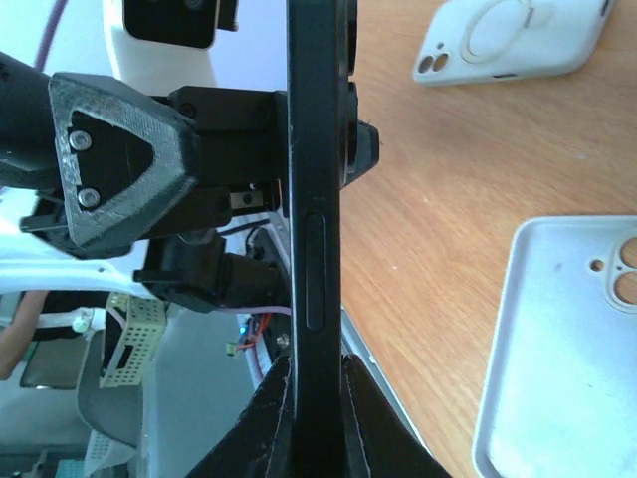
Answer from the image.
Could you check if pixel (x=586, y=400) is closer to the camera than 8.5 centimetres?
no

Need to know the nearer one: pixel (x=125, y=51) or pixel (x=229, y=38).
pixel (x=125, y=51)

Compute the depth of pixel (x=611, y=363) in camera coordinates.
18.3 centimetres

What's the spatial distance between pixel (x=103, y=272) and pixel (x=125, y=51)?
26.9 centimetres

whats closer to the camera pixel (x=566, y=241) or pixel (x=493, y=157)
pixel (x=566, y=241)

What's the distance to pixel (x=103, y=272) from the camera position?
38.6 centimetres

